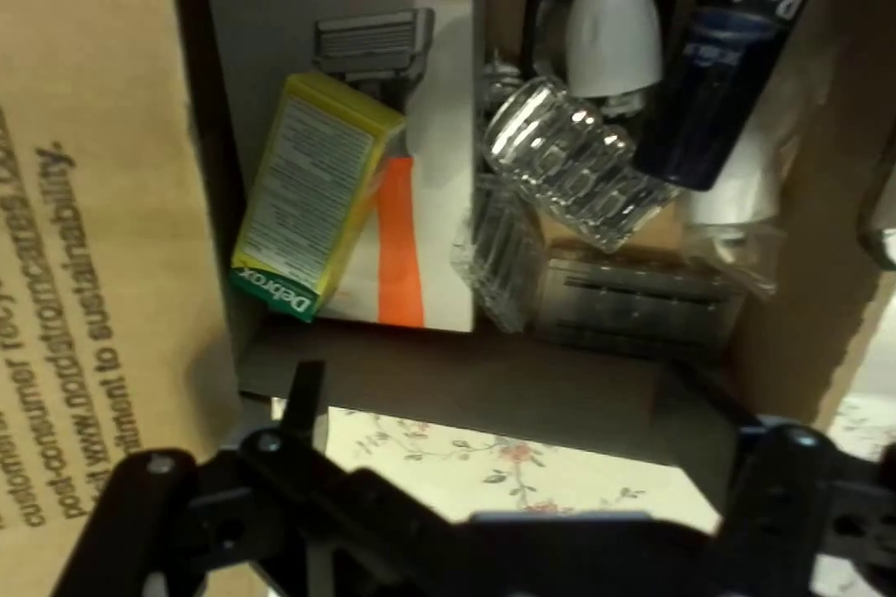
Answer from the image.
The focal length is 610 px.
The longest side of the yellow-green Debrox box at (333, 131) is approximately 0.104 m.
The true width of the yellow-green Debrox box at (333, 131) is 0.049 m.
